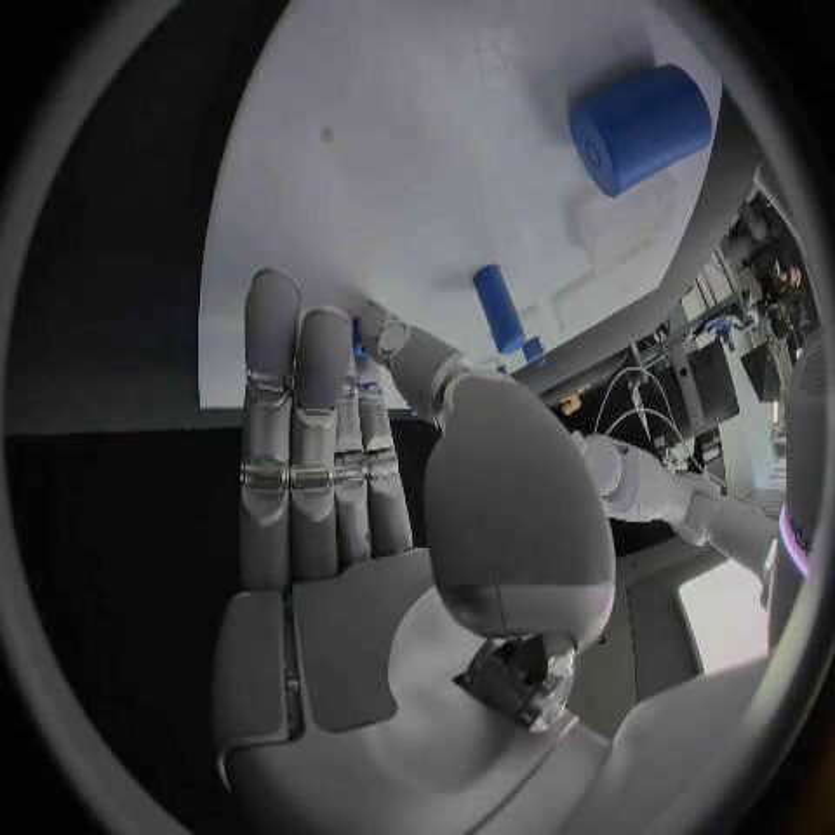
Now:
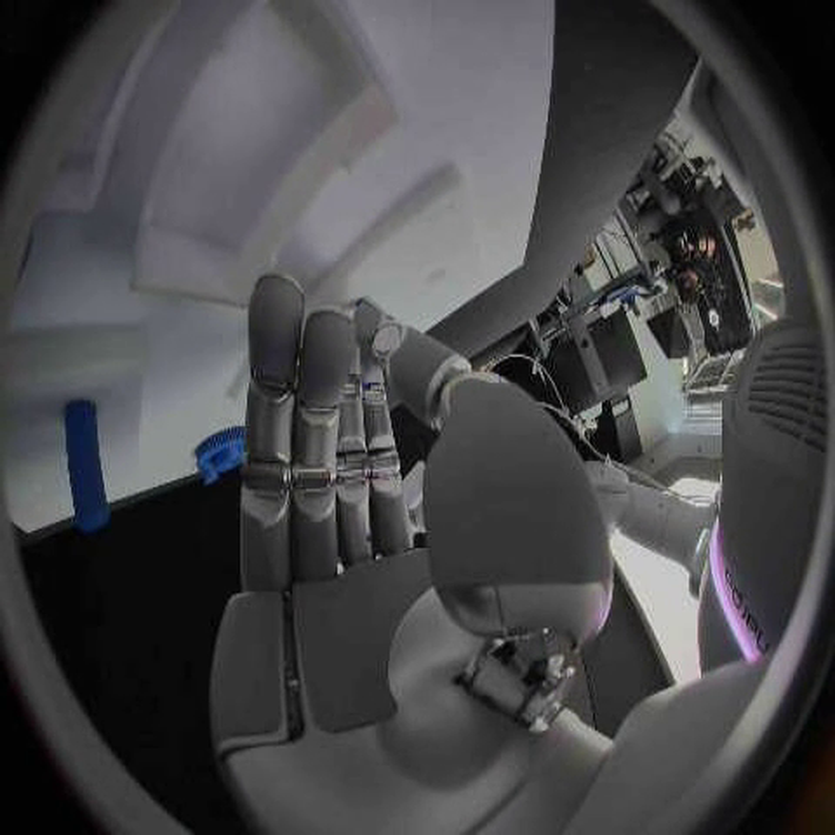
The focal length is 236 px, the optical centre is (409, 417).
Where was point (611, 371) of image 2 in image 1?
[708, 404]
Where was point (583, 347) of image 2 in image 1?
[682, 376]
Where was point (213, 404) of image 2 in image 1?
[479, 337]
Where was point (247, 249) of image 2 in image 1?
[587, 246]
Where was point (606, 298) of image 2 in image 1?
[703, 327]
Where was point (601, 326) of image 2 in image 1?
[699, 357]
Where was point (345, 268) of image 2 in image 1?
[600, 272]
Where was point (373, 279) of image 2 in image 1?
[603, 282]
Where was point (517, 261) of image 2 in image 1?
[655, 286]
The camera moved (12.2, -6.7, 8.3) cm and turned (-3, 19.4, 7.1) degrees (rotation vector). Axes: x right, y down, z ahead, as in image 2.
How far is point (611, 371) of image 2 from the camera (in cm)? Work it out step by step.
Same point in image 1: (708, 404)
Lens distortion: too large to triangulate
Estimated depth ≈ 85.6 cm
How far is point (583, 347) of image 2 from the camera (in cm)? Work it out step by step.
Same point in image 1: (682, 376)
Lens distortion: too large to triangulate
Estimated depth ≈ 91.6 cm
